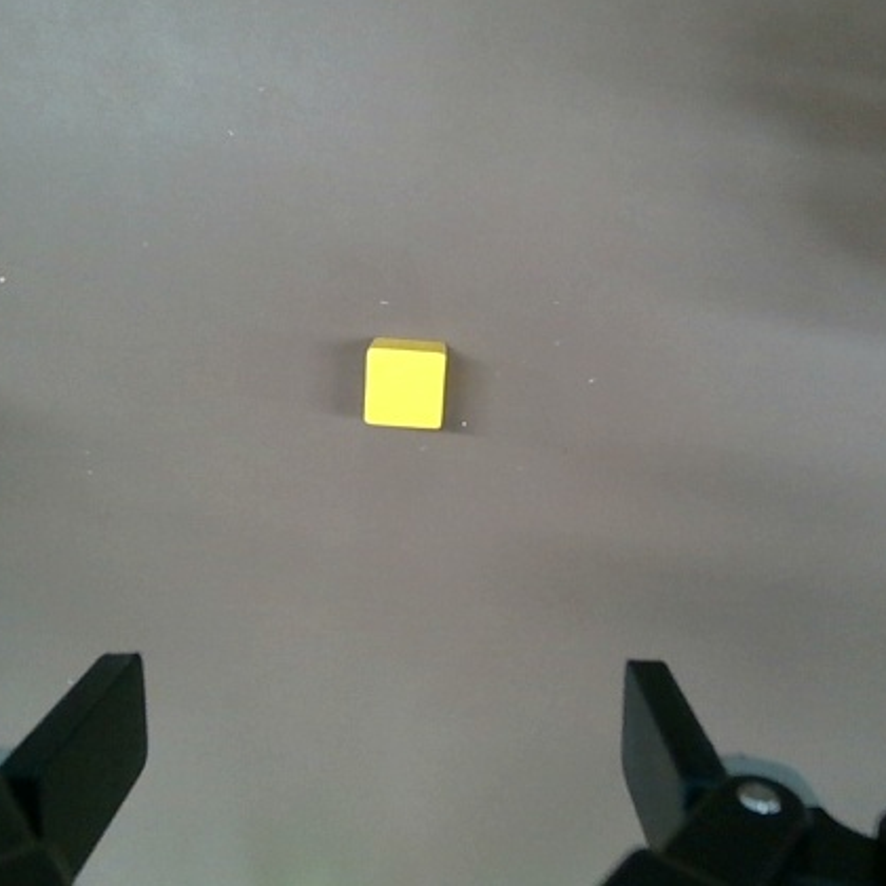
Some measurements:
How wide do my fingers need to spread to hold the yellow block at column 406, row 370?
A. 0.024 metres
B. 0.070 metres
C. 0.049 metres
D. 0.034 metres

C.

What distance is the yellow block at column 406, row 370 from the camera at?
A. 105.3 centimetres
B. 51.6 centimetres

B.

